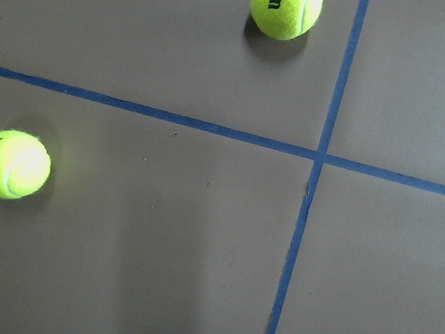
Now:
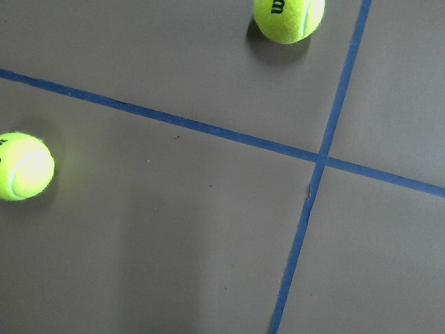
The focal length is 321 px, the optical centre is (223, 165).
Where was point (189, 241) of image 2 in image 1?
[187, 239]
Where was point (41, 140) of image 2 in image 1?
[37, 138]
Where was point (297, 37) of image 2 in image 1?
[295, 33]
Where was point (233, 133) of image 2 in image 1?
[231, 131]
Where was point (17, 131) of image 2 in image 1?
[12, 129]
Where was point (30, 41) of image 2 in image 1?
[25, 38]
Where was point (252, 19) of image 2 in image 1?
[250, 15]
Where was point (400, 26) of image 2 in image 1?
[399, 21]
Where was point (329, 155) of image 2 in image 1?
[327, 152]
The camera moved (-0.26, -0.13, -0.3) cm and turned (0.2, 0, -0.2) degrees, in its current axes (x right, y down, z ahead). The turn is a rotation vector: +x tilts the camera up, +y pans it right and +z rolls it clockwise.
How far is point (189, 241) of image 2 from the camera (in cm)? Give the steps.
In image 1: (187, 239)
Lens distortion: small
Without the rotation = (187, 239) rotated by (-0.2, 0, 0.2) degrees = (187, 240)
Shift in x = 187 − 189 = -2 px, too small to triangulate
Estimated depth ≈ 35.6 cm
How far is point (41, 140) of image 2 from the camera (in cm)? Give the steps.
In image 1: (37, 138)
Lens distortion: small
Without the rotation = (37, 138) rotated by (-0.2, 0, 0.2) degrees = (37, 138)
Shift in x = 37 − 41 = -4 px, too small to triangulate
Estimated depth ≈ 35.9 cm
